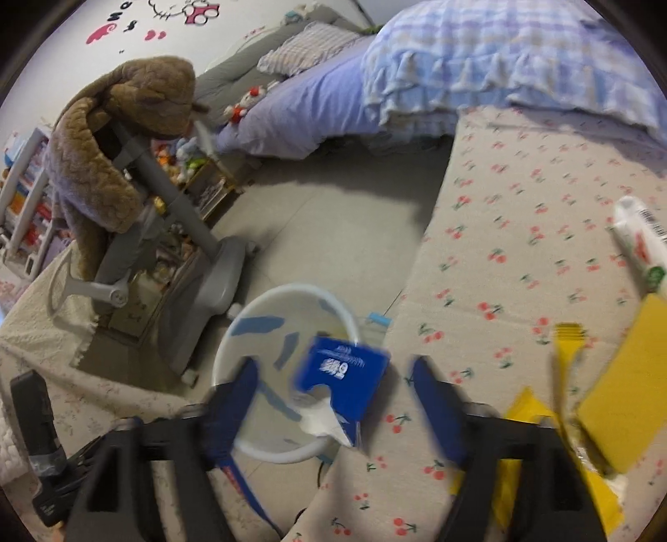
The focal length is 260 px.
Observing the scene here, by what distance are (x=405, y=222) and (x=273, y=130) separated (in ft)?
2.144

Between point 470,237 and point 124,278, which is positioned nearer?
point 470,237

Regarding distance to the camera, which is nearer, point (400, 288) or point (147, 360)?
point (400, 288)

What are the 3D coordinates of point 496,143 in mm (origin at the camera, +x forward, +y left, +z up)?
(214, -184, 172)

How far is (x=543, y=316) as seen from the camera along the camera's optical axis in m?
0.130

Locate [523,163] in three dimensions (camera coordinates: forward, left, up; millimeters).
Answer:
(185, -192, 132)

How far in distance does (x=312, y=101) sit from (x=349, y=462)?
80.3 centimetres

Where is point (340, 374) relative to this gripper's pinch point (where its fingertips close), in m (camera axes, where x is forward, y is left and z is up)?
(0.050, -0.002, -0.022)

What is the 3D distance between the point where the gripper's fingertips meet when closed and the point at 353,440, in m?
0.072

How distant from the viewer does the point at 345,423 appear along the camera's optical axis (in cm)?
15.9

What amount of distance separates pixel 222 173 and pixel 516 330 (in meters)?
1.704

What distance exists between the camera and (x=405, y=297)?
7.65 inches

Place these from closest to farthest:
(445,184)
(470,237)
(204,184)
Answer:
1. (470,237)
2. (445,184)
3. (204,184)

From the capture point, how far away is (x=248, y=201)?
1.335 m

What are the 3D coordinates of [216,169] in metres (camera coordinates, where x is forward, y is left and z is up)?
(1.373, 0.756, 0.786)

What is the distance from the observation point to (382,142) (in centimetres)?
78.3

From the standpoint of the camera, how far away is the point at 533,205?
6.48 inches

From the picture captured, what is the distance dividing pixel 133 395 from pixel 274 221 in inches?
33.20

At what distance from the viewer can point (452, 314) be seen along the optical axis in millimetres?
169

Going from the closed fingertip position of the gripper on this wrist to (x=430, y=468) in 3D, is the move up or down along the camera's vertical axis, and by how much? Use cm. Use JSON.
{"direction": "down", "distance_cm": 7.2}

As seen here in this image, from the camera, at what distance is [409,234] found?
629 millimetres

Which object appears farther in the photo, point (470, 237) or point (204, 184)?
point (204, 184)

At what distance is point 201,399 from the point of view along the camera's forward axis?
2.451 ft

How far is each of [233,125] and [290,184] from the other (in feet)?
1.499

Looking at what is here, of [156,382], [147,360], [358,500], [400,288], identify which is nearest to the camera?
[358,500]

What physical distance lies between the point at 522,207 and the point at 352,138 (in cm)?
99.2

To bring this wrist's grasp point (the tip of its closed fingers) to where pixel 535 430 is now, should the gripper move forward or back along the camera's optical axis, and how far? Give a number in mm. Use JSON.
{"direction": "back", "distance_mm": 73}
